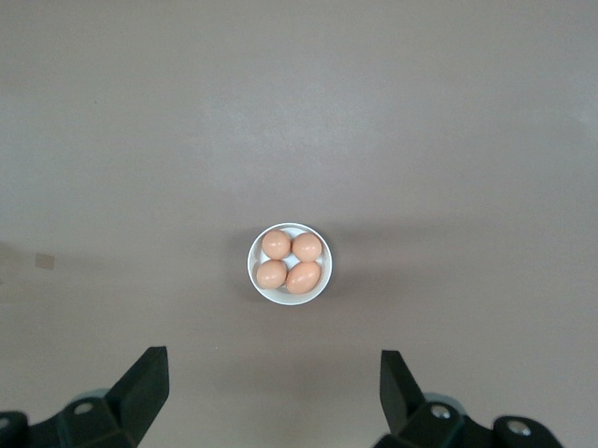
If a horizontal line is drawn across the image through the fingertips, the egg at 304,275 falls above it.
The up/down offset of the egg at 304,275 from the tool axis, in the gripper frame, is 5 centimetres down.
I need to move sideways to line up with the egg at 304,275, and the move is 2 centimetres right.
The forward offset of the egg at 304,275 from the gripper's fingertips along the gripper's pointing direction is 34 centimetres.
